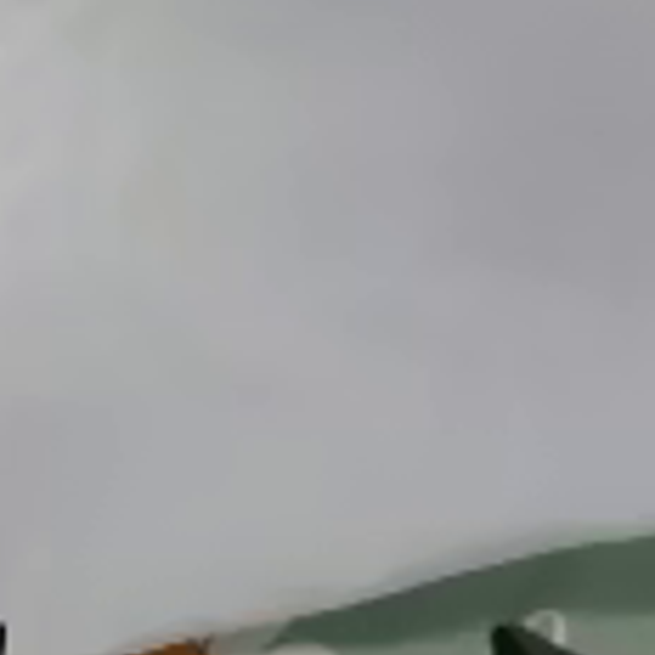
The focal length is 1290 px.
**Question:** Of point [59, 522] and point [302, 307], which sits deeper in the scene?
A. point [59, 522] B. point [302, 307]
**Answer:** A. point [59, 522]

**Question:** Check which of point [285, 127] and point [584, 104] is farther from the camera.
A. point [584, 104] B. point [285, 127]
**Answer:** B. point [285, 127]

**Question:** In three-dimensional space, how far apart are point [494, 341] and point [285, 127]?
A. 4 cm B. 7 cm
**Answer:** B. 7 cm

**Question:** Can you tell how far point [471, 347] is from the camera?
A. 26 cm B. 12 cm C. 57 cm
**Answer:** A. 26 cm

**Question:** Point [420, 138] — depth?
A. 41 cm B. 26 cm
**Answer:** B. 26 cm

